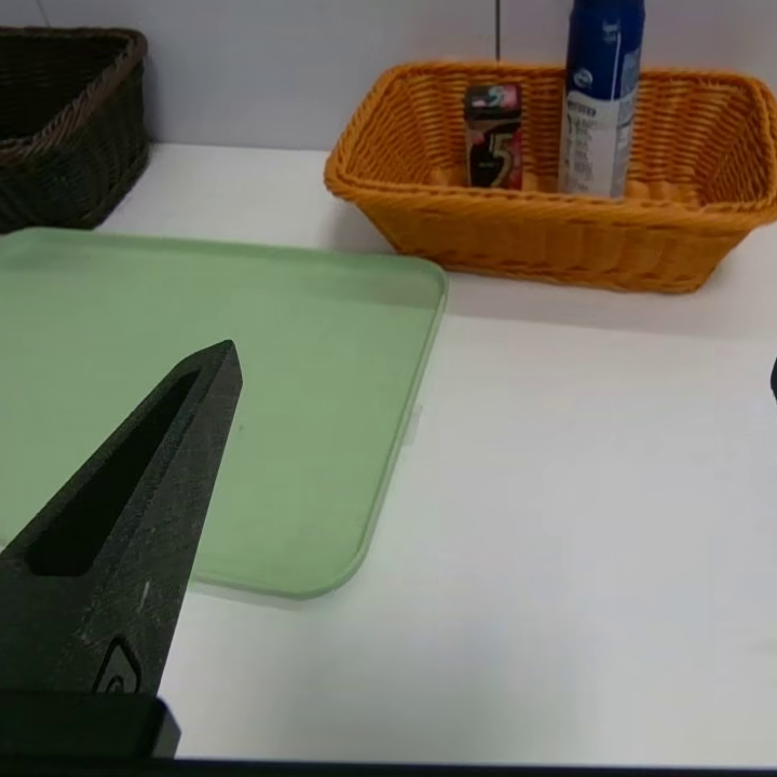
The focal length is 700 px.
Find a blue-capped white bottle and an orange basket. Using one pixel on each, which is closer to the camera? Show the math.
Blue-capped white bottle: at (580, 174), depth ≈ 49.6 cm
Orange basket: at (646, 241), depth ≈ 43.8 cm
Compare the depths: 43.8 < 49.6
Closer: orange basket
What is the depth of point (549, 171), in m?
0.576
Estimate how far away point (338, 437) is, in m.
0.419
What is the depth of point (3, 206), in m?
0.548
